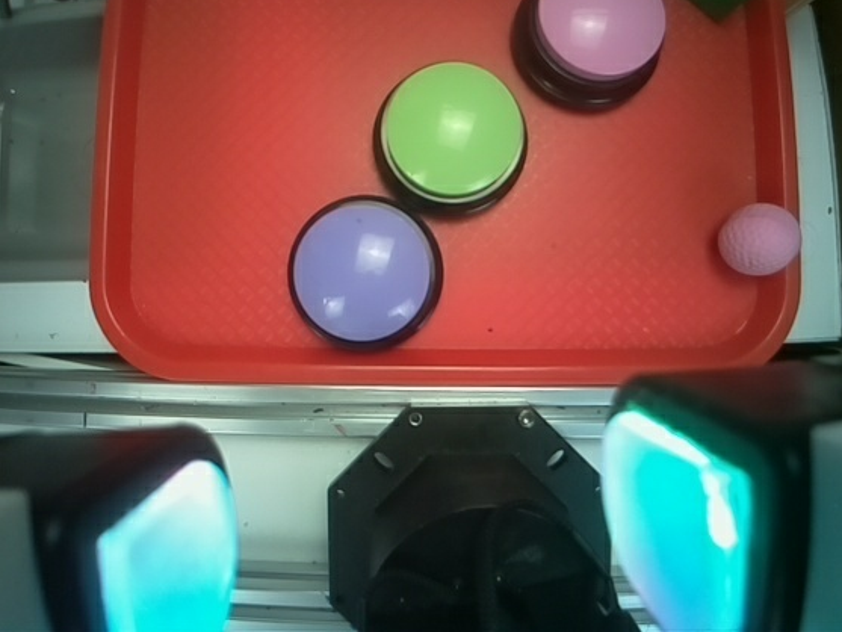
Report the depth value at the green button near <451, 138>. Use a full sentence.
The depth at the green button near <451, 138> is 25.9 centimetres.

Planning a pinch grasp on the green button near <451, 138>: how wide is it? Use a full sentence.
The breadth of the green button near <451, 138> is about 8.0 centimetres.

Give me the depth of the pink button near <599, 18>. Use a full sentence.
The depth at the pink button near <599, 18> is 26.1 centimetres.

